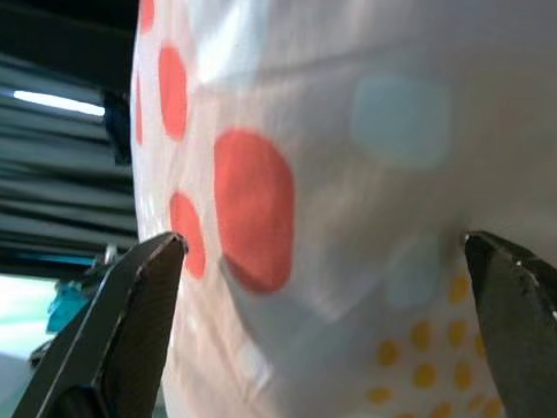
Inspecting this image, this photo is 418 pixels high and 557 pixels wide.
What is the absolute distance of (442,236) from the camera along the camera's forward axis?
0.10 meters

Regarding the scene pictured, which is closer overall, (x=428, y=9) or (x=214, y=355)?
(x=428, y=9)

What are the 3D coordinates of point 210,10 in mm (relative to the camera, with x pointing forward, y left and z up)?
(104, 15, 44)

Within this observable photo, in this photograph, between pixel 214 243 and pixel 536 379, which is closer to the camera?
pixel 536 379

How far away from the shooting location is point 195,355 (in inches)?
5.47

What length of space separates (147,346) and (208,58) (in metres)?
0.06

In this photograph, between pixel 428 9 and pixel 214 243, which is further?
pixel 214 243

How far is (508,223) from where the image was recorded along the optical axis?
0.10 meters

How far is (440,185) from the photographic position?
0.10m

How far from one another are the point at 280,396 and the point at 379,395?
0.03 meters

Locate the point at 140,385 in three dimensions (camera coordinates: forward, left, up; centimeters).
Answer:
(8.3, 2.4, -3.0)

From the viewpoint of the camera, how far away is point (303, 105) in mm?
92

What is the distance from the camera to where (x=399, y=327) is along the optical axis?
0.11 meters

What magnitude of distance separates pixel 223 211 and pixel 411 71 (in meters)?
0.06

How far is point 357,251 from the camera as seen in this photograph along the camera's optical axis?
10.1 centimetres

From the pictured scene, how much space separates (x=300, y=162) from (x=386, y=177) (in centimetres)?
1.8

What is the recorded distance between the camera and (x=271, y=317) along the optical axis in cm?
11.4

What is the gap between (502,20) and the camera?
82mm

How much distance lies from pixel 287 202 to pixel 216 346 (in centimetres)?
5.1

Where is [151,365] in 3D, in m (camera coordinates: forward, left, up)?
(0.089, 0.024, -0.029)

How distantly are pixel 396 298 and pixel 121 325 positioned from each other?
0.06 meters
